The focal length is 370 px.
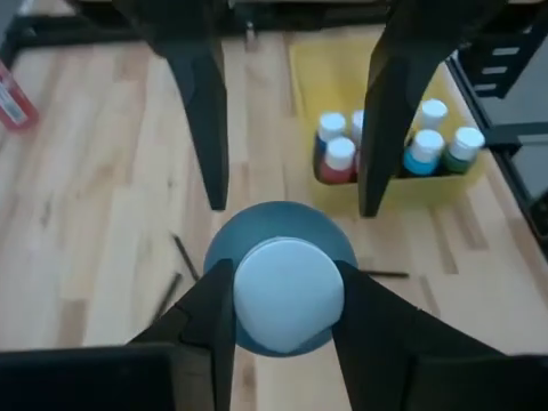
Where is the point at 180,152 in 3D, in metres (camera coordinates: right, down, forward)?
(-0.128, -0.073, 0.504)

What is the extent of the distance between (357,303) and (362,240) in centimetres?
35.5

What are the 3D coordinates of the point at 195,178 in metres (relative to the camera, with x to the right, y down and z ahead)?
(-0.102, -0.035, 0.479)

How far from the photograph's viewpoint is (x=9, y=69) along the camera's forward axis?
61.5 centimetres

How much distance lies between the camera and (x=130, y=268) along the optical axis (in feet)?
1.34

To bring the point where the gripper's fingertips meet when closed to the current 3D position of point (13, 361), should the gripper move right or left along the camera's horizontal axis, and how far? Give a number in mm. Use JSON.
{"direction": "left", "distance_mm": 31}

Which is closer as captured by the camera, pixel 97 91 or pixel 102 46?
pixel 97 91

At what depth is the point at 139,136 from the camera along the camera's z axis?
522mm

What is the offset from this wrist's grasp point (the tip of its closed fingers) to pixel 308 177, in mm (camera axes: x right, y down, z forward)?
(38, -56, 366)

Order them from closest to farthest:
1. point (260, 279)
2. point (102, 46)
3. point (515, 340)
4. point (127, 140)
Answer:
point (260, 279) → point (515, 340) → point (127, 140) → point (102, 46)

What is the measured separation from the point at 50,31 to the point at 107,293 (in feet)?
1.78

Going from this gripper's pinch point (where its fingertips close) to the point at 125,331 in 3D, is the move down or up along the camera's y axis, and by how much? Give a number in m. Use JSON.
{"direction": "down", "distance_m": 0.109}

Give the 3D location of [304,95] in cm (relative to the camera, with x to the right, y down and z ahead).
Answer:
(4.5, -16.6, 56.2)

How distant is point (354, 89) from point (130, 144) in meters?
0.34

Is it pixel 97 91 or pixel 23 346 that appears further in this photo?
pixel 97 91

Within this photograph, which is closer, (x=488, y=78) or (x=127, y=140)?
(x=127, y=140)

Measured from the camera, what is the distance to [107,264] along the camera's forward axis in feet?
1.36

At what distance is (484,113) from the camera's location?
0.53 metres

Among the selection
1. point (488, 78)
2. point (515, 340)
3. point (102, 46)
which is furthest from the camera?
point (488, 78)

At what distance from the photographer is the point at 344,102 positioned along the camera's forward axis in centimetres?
55.1

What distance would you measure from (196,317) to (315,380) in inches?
12.46

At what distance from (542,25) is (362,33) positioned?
315 mm

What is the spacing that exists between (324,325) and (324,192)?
0.32 metres

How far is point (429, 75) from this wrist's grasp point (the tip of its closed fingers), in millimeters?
76

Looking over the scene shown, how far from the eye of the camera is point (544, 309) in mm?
380

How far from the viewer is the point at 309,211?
0.385 feet

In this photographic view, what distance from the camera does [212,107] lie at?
0.407 ft
